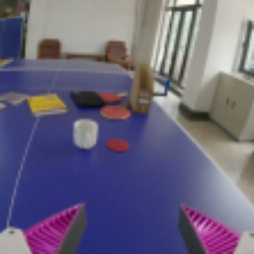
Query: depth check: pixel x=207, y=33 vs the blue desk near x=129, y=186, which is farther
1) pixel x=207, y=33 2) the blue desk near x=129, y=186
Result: 1
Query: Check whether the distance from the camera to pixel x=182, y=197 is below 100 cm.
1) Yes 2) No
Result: 1
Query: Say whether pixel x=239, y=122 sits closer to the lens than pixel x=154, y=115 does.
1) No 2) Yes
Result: 1
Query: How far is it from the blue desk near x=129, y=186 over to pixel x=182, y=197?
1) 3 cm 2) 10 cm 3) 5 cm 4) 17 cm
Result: 4
